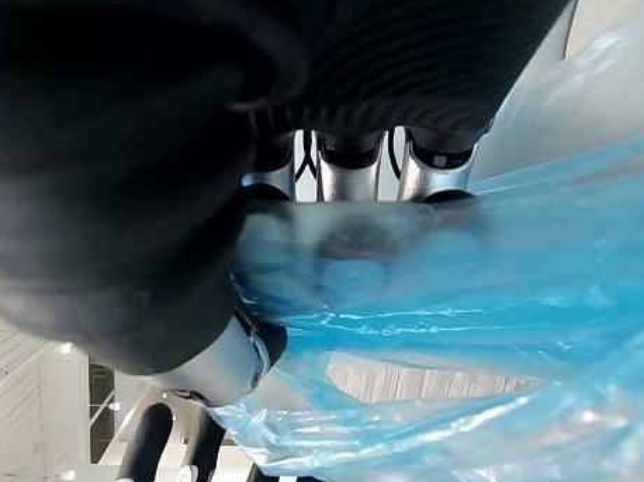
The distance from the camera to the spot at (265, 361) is 10 centimeters.
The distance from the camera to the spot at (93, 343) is 7 centimeters.
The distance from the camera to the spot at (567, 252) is 15 centimeters.
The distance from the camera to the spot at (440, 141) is 10 centimeters.
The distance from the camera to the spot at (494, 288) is 13 centimeters.
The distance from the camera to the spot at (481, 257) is 12 centimeters.
